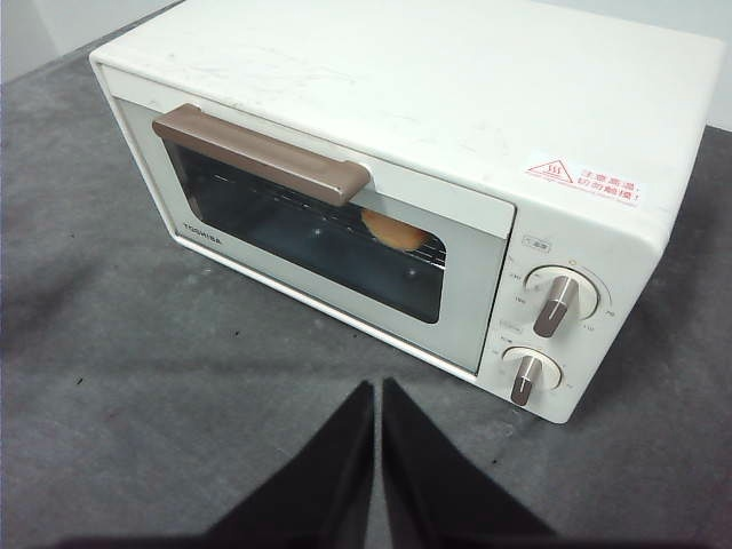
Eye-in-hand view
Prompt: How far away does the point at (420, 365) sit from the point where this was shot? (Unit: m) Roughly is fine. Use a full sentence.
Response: The point at (420, 365) appears at a camera distance of 0.41 metres.

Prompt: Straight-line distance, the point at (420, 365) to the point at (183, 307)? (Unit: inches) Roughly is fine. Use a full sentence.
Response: The distance from the point at (420, 365) to the point at (183, 307) is 8 inches.

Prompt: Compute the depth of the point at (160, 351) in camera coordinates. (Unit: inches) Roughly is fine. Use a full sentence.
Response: The point at (160, 351) appears at a camera distance of 17 inches.

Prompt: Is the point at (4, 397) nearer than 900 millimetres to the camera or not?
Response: Yes

